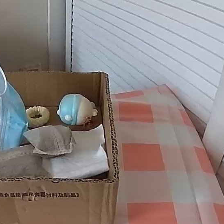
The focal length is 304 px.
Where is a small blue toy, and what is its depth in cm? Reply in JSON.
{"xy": [74, 109], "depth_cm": 41.9}
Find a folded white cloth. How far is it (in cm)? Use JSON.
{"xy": [87, 157], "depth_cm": 35.9}
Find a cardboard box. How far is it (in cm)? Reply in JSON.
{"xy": [1, 202], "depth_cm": 28.3}
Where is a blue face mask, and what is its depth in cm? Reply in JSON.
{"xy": [3, 108], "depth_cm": 39.2}
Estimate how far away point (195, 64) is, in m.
0.493
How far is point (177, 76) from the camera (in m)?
0.551
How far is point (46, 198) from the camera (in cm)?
28.0
